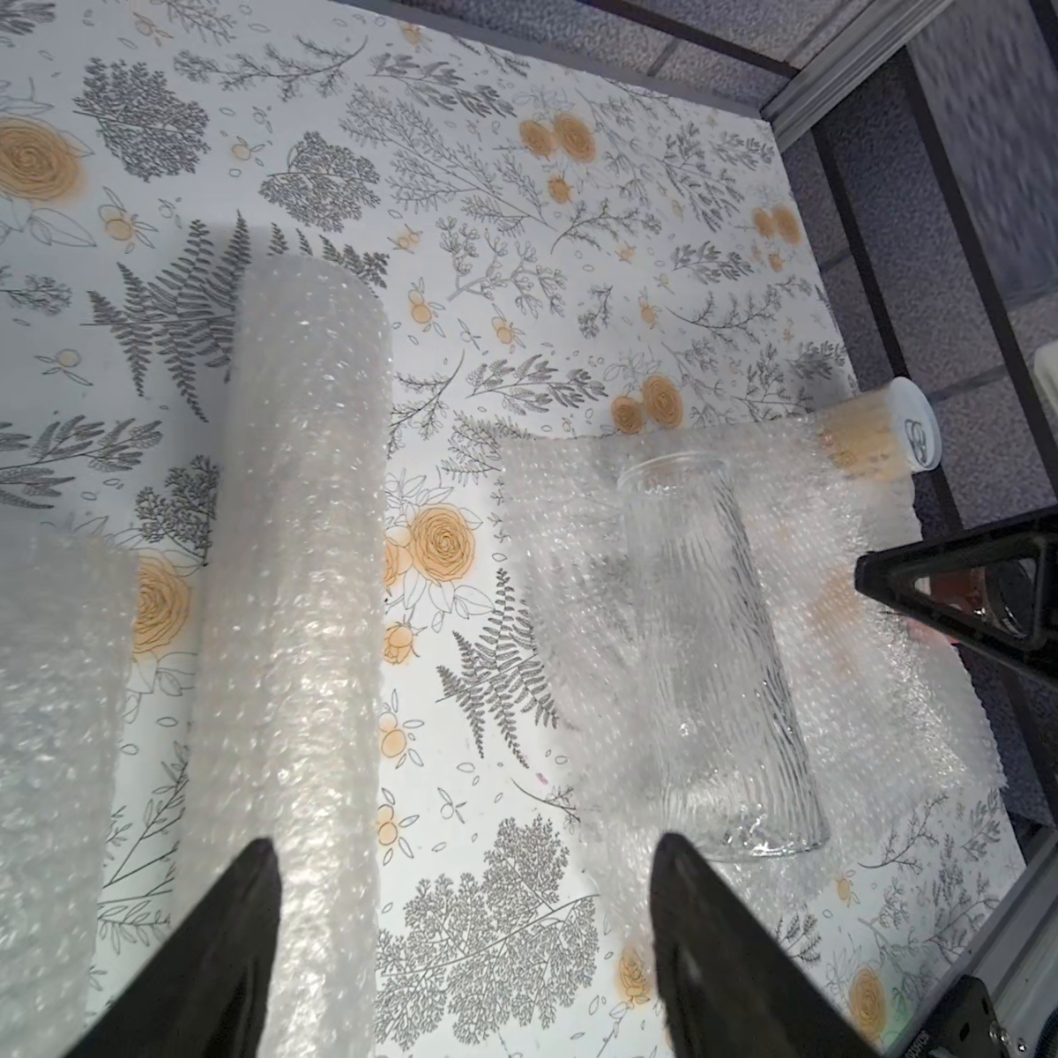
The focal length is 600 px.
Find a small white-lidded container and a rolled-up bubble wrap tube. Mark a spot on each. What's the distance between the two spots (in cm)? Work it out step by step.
Small white-lidded container: at (912, 435), depth ≈ 48.2 cm
Rolled-up bubble wrap tube: at (301, 549), depth ≈ 22.2 cm
Gap across the image ≈ 43.5 cm
Depth gap = 48.2 − 22.2 = 26.0 cm
Distance = √(gap across the image² + depth gap²) = √(43.5² + 26.0²) = 50.7 cm
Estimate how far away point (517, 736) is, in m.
0.318
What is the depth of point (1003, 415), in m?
0.550
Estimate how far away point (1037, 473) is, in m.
0.537
